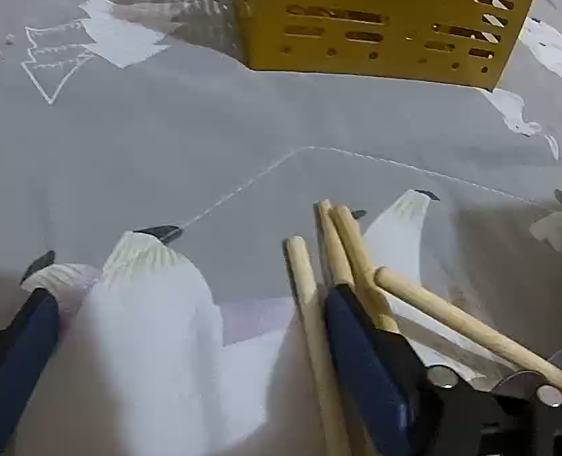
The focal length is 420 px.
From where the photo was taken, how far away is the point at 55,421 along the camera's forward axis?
3.61 inches

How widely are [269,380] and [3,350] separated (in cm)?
6.9

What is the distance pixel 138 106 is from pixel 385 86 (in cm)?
11.8

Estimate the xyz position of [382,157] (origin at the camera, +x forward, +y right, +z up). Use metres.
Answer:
(0.165, 0.042, 0.028)

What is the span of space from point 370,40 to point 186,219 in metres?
0.122

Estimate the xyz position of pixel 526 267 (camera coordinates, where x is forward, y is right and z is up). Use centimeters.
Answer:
(14.9, 10.1, -1.8)

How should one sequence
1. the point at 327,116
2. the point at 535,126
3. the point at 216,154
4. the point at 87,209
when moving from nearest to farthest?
the point at 87,209 < the point at 216,154 < the point at 327,116 < the point at 535,126

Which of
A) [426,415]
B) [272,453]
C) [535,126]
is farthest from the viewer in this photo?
[535,126]

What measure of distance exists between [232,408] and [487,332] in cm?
7.5

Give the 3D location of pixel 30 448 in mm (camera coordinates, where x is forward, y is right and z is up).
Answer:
(86, -62, -62)

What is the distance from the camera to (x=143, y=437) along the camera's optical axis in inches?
3.77

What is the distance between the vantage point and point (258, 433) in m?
0.103

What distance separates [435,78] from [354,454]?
0.183 metres

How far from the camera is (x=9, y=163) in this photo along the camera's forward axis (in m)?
0.130

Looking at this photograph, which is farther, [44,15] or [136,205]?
[44,15]

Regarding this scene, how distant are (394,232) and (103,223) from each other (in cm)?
10.0

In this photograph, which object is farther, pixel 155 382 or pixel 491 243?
pixel 491 243

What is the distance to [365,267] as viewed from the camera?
5.11 inches

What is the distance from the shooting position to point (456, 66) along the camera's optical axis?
7.89 inches

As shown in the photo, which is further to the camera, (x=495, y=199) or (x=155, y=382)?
(x=495, y=199)

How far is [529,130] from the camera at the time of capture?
198 mm

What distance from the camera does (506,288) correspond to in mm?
141

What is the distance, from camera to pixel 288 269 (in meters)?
0.131
